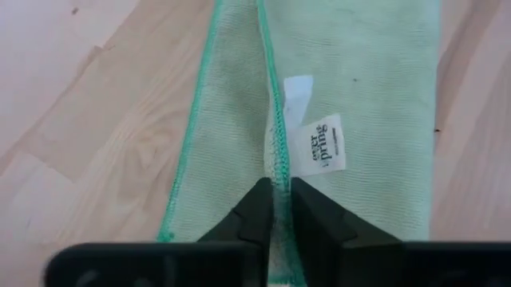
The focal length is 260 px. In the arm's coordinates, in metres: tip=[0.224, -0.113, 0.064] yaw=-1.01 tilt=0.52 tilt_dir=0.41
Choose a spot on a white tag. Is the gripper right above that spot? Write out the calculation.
White tag: at (316, 140)
Going straight down, the gripper lands at: (263, 189)
Offset right in the image: about 0.028 m
Offset up in the image: about 0.030 m
Image right, in the arm's axes = (cos(yaw), sin(yaw)) = (cos(-1.01), sin(-1.01)) = (0.532, -0.847)
Image up, in the arm's axes = (-sin(yaw), cos(yaw)) = (0.847, 0.532)
Move = offset right * image right + offset up * image up = 0.028 * (0.532, -0.847) + 0.030 * (0.847, 0.532) = (0.040, -0.008) m
Goal = tip + move = (0.224, -0.113) + (0.040, -0.008) = (0.264, -0.121) m
Length of the move = sqrt(0.040^2 + (-0.008)^2) = 0.041 m
Lined up (within 0.02 m)? 0.041 >= 0.02, so no
